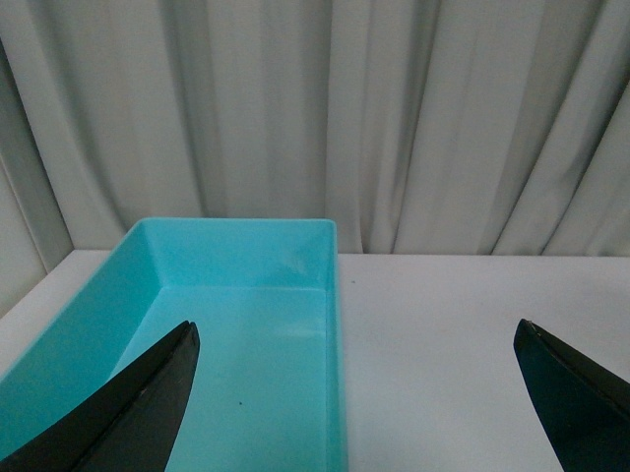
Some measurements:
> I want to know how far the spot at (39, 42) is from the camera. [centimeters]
43.5
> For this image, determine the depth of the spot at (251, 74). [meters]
0.453
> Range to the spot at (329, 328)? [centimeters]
45.3
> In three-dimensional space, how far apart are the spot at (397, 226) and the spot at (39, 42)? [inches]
19.5
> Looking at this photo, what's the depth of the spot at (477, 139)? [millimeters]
491
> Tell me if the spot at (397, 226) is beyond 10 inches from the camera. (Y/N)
Y
